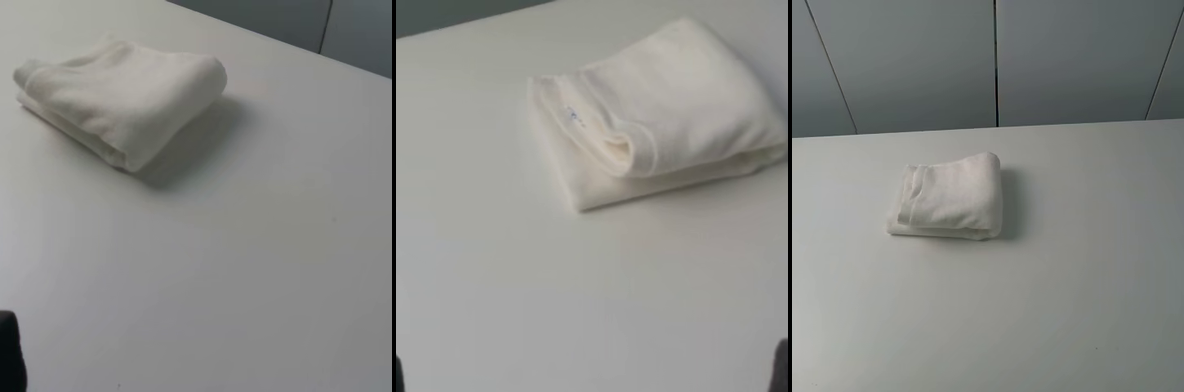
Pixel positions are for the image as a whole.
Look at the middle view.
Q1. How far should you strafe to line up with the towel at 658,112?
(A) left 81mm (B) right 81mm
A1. (B) right 81mm

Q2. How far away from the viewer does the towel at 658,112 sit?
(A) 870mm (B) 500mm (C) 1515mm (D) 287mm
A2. (B) 500mm

